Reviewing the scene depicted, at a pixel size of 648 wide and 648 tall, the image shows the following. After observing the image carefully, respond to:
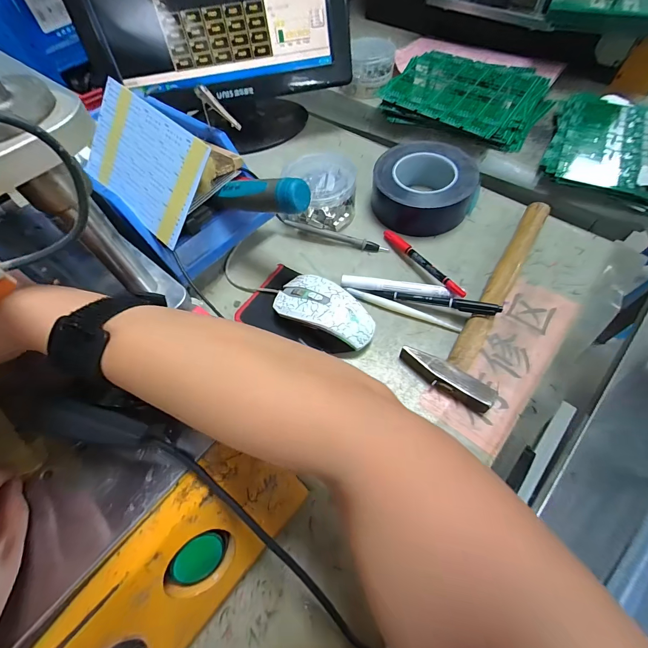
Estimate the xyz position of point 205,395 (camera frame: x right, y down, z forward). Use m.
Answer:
(-0.064, 0.039, 0.182)

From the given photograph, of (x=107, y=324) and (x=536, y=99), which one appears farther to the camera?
(x=536, y=99)

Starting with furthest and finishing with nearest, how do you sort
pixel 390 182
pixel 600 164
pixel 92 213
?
pixel 600 164 → pixel 390 182 → pixel 92 213

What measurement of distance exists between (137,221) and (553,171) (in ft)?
1.79

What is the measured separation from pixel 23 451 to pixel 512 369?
1.406 ft

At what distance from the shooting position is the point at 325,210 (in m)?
0.46

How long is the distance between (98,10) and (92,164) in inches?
8.87

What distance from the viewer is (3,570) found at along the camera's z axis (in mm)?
190

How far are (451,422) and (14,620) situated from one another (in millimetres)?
343

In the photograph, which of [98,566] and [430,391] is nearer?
[98,566]

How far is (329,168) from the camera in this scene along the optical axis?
0.46m

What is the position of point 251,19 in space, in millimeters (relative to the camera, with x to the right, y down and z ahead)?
(-99, -415, 459)

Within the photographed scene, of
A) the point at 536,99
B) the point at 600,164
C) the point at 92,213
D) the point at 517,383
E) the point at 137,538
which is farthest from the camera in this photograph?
the point at 536,99

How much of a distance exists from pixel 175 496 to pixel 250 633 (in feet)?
0.42

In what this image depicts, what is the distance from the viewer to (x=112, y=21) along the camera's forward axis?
1.446 feet

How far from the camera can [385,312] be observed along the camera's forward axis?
1.291 ft

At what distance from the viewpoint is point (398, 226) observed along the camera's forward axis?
1.515 ft

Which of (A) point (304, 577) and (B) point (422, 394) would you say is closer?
(A) point (304, 577)

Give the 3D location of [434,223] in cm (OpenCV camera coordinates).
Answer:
(14.8, -13.4, 45.0)

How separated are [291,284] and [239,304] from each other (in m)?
0.07

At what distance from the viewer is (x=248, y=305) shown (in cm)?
40.4

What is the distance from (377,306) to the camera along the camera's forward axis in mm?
398

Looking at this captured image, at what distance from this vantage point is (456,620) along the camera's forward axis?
0.404 ft
